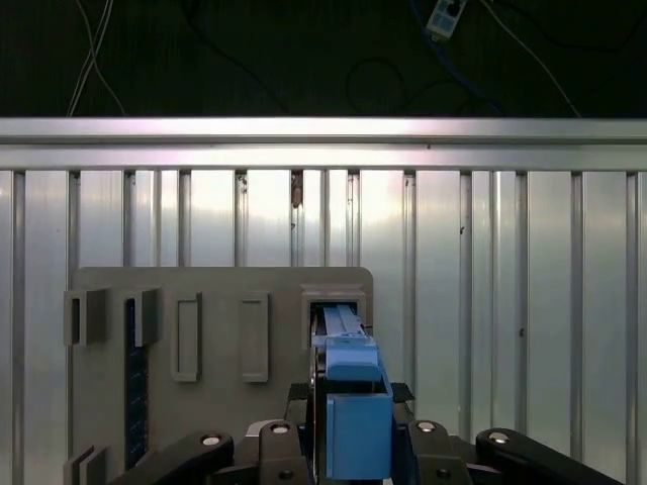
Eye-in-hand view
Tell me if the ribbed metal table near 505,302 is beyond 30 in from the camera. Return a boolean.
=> false
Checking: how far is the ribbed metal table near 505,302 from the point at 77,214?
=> 12.3 in
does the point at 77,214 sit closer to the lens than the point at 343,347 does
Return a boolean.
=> false
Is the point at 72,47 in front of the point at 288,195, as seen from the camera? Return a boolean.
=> false
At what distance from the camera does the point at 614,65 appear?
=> 43.8 in
